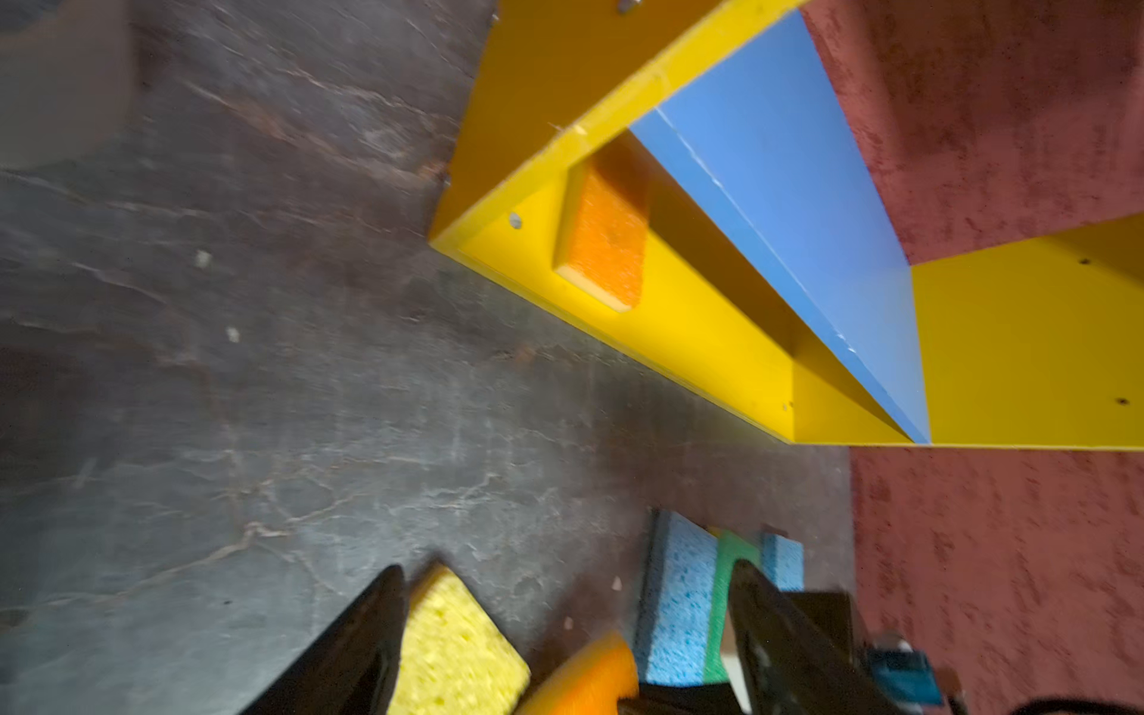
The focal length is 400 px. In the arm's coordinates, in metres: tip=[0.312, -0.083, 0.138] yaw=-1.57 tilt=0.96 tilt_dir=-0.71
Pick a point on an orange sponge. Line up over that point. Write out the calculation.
Orange sponge: pixel (601, 242)
Spot straight below the gripper: (372, 518)
Gap right in the image ≈ 0.123 m
Gap up in the image ≈ 0.158 m
Image right, in the arm's axes = (cos(yaw), sin(yaw)) = (cos(-1.57), sin(-1.57)) = (0.001, -1.000)
Image up, in the arm's axes = (-sin(yaw), cos(yaw)) = (1.000, 0.001)
Move = gap right * image right + gap up * image up = 0.123 * (0.001, -1.000) + 0.158 * (1.000, 0.001) = (0.158, -0.123) m
Goal = tip + move = (0.312, -0.083) + (0.158, -0.123) = (0.470, -0.206) m
Length of the move = sqrt(0.158^2 + (-0.123)^2) = 0.200 m
Lined up before the move (within 0.02 m)? 0.200 >= 0.02, so no
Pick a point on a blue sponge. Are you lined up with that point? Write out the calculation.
Blue sponge: pixel (673, 624)
Spot straight below the gripper: (372, 518)
Gap right in the image ≈ 0.220 m
Gap up in the image ≈ -0.093 m
Image right, in the arm's axes = (cos(yaw), sin(yaw)) = (cos(-1.57), sin(-1.57)) = (0.001, -1.000)
Image up, in the arm's axes = (-sin(yaw), cos(yaw)) = (1.000, 0.001)
Move = gap right * image right + gap up * image up = 0.220 * (0.001, -1.000) + (-0.093) * (1.000, 0.001) = (-0.093, -0.220) m
Goal = tip + move = (0.312, -0.083) + (-0.093, -0.220) = (0.219, -0.303) m
Length of the move = sqrt((-0.093)^2 + (-0.220)^2) = 0.239 m
Lined up (within 0.02 m)? 0.239 >= 0.02, so no
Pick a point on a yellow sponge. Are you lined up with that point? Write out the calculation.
Yellow sponge: pixel (462, 671)
Spot straight below the gripper: (372, 518)
Gap right in the image ≈ 0.043 m
Gap up in the image ≈ -0.068 m
Image right, in the arm's axes = (cos(yaw), sin(yaw)) = (cos(-1.57), sin(-1.57)) = (0.001, -1.000)
Image up, in the arm's axes = (-sin(yaw), cos(yaw)) = (1.000, 0.001)
Move = gap right * image right + gap up * image up = 0.043 * (0.001, -1.000) + (-0.068) * (1.000, 0.001) = (-0.068, -0.043) m
Goal = tip + move = (0.312, -0.083) + (-0.068, -0.043) = (0.244, -0.126) m
Length of the move = sqrt((-0.068)^2 + (-0.043)^2) = 0.080 m
Lined up (within 0.02 m)? 0.080 >= 0.02, so no
